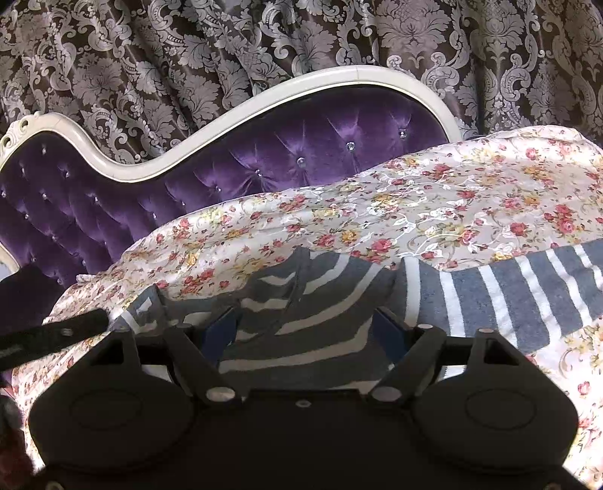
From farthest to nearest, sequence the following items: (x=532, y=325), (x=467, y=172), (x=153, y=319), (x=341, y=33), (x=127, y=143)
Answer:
(x=127, y=143) → (x=341, y=33) → (x=467, y=172) → (x=153, y=319) → (x=532, y=325)

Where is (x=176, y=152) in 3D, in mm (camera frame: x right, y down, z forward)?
(-288, -213, 562)

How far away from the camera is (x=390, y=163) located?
469 millimetres

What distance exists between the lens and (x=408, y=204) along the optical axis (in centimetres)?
36.4

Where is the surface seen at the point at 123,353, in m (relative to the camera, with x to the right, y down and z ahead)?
(-0.056, 0.033, 0.069)

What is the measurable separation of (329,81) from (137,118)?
494 millimetres

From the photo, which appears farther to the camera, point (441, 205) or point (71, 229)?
point (71, 229)

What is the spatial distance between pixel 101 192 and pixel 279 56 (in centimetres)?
54.9

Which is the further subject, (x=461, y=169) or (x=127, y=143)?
(x=127, y=143)

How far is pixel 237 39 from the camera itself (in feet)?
1.29

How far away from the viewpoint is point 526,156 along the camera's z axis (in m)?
0.35

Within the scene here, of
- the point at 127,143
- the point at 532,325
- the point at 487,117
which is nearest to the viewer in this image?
the point at 532,325

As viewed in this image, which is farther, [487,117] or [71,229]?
[71,229]

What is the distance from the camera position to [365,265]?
291 millimetres

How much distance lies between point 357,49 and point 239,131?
289mm

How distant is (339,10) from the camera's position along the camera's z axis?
1.278 feet

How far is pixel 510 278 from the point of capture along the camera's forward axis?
206 millimetres

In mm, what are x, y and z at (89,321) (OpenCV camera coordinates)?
(-124, 43, 122)

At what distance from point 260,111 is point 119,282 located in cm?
45.3

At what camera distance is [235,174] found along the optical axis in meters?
0.54

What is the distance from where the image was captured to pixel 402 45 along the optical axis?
0.41m

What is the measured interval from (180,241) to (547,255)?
1.907 ft

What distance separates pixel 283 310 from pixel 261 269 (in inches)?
3.57
